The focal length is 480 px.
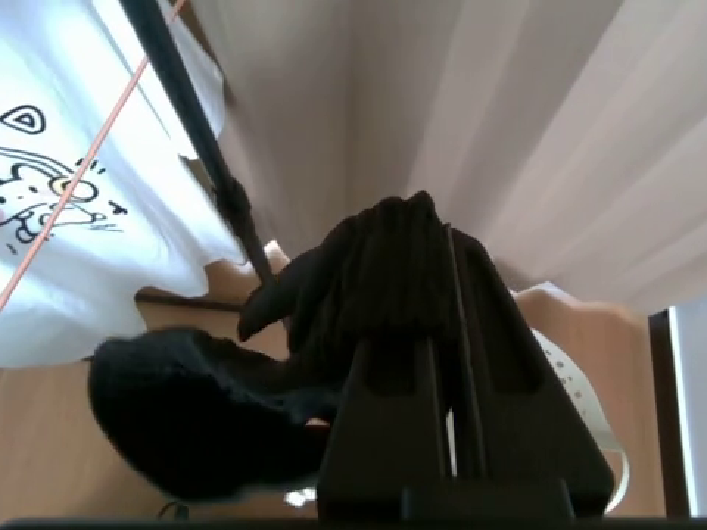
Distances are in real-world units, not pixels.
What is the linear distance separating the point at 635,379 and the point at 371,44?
117.3 cm

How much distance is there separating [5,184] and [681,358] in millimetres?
1416

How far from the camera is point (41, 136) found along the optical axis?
0.514m

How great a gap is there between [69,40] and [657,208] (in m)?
0.861

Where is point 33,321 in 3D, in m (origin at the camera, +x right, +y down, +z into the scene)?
(-0.466, 0.083, 0.741)

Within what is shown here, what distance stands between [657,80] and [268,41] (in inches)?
17.69

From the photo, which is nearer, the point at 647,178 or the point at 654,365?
the point at 647,178

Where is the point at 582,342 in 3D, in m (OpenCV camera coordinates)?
(0.645, 0.218, 1.293)

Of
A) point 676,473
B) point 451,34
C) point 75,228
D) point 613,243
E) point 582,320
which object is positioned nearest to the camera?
point 451,34

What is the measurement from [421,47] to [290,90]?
209mm

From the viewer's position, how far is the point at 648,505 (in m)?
1.144

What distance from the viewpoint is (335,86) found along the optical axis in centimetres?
69.7

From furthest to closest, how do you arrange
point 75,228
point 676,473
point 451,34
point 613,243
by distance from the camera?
1. point 676,473
2. point 613,243
3. point 75,228
4. point 451,34

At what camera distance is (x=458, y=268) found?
0.109 m

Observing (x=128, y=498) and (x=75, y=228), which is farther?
(x=128, y=498)

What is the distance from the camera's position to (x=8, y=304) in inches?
26.59

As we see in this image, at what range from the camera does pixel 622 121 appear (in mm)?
587

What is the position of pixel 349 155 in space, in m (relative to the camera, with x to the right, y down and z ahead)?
(-0.004, -0.195, 0.858)

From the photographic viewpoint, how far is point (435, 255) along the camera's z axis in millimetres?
105

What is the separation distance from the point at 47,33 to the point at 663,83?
2.073ft

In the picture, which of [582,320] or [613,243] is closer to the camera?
[613,243]

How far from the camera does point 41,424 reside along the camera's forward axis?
1185mm

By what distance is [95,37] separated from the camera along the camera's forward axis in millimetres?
478
